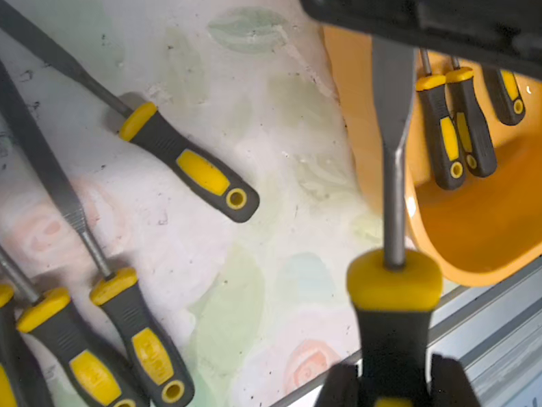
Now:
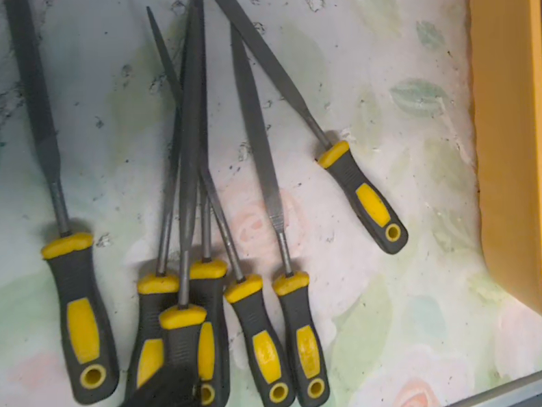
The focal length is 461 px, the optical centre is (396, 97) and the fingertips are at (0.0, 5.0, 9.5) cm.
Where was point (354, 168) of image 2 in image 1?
[170, 134]
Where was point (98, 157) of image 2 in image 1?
out of view
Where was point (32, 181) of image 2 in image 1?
out of view
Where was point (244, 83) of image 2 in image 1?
out of view
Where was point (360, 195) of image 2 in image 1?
[183, 165]
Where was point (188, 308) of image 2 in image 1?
out of view
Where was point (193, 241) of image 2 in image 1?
out of view
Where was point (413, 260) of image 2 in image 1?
[279, 219]
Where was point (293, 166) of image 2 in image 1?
[88, 146]
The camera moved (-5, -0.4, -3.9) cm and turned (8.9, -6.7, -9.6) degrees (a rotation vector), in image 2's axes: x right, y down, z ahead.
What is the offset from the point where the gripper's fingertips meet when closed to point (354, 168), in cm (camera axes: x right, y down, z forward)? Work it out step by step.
Match in image 1: (170, 134)
Lens distortion: small
Without the rotation = (170, 134) rotated by (-8.9, 6.7, 9.6) degrees = (221, 171)
Disparity in x = 221 - 354 = -133 px
Pixels from centre = 221 - 396 = -175 px
Depth = (focal length * move right - pixels from centre * move ahead) / disparity = (461 * (-5) - (-175) * (-3.9)) / (-133) = (-2305 - 682.5) / (-133) = -2987.5 / (-133) = 22.5 cm
Right of the camera: about -2.0 cm
Down from the camera: about 3.2 cm
From the fingertips = (right, down, depth) - fingertips = (-2.0, 3.2, 22.5) - (0.0, 5.0, 9.5) = (-2.0, -1.8, 13.0) cm
Would the fingertips close on that exact spot? no
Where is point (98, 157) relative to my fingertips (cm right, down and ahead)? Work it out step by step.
Match in image 1: out of view, so can't triangulate
Depth: about 18.7 cm
Right of the camera = (x - centre x) * depth / focal length = (98 - 396) * 18.7 / 461 = -12.1 cm
Down from the camera = (y - centre y) * depth / focal length = (157 - 97) * 18.7 / 461 = 2.4 cm
From the fingertips = (right, down, depth) - fingertips = (-12.1, 2.4, 18.7) - (0.0, 5.0, 9.5) = (-12.1, -2.6, 9.2) cm
Would the fingertips close on that exact spot? no
